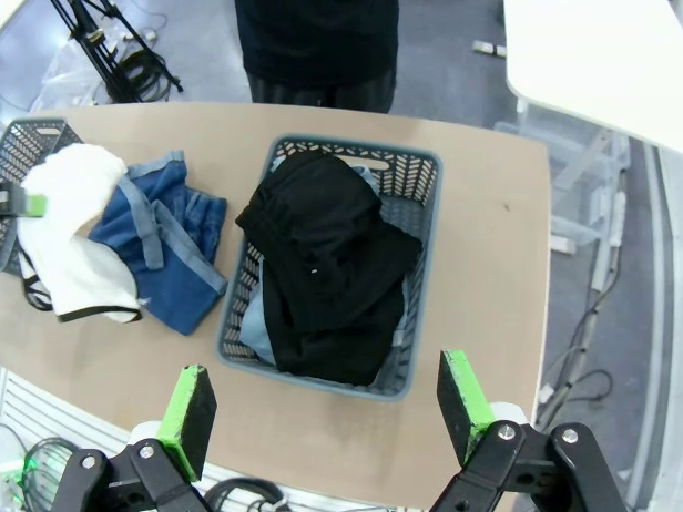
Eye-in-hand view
distance the spot at (486, 177) and the light denim bottoms at pixel (261, 328)
Tell me briefly.
I get 0.411 metres.

Looking at this photo, what's the depth of the spot at (166, 345)? Tell me briefly.
The depth is 0.563 metres.

Compute the norm of the vector from the spot at (10, 157) to the spot at (623, 103). Tell me briefly.
My estimate is 1.301 metres.

Which is nearer to the camera, would you say: the light denim bottoms at pixel (261, 328) or the spot at (102, 184)? Tell me briefly.
The spot at (102, 184) is closer.

